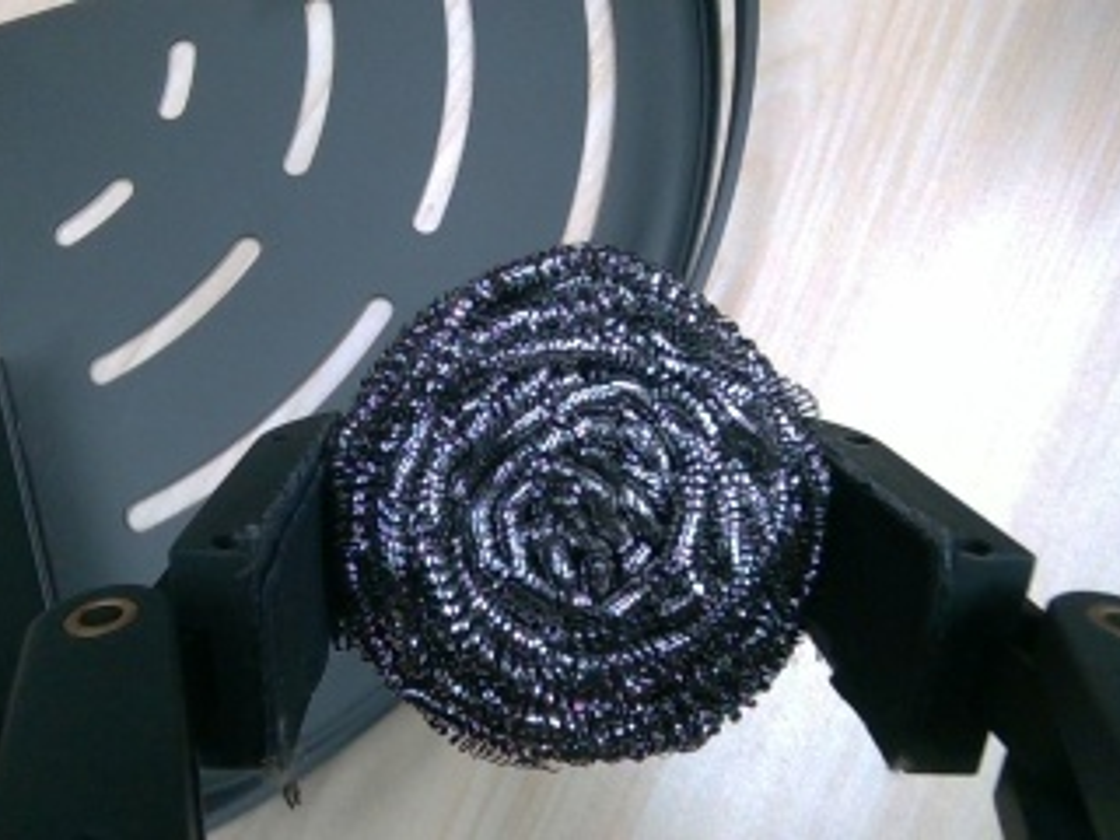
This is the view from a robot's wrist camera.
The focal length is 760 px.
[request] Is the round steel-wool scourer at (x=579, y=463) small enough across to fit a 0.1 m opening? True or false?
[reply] true
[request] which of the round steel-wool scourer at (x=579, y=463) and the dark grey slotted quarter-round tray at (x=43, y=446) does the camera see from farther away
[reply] the dark grey slotted quarter-round tray
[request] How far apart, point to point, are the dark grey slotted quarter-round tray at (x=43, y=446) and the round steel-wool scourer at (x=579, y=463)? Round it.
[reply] around 0.17 m
